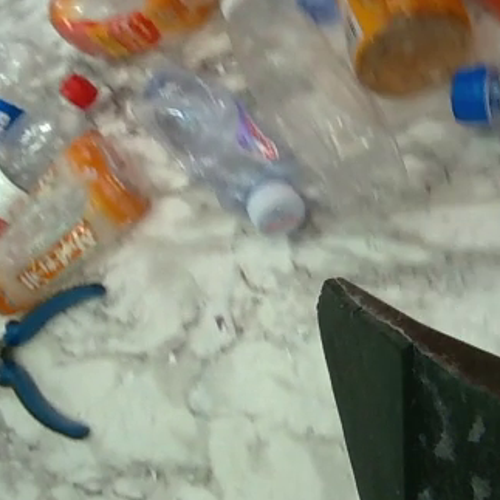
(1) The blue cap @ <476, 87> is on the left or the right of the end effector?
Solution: right
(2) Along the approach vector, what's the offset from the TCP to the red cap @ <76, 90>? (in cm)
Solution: 33.8
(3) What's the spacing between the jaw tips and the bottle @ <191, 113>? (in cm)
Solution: 33.6
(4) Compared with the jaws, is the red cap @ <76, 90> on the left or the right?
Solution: left
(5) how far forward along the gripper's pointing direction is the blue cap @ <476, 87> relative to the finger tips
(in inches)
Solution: 6.4
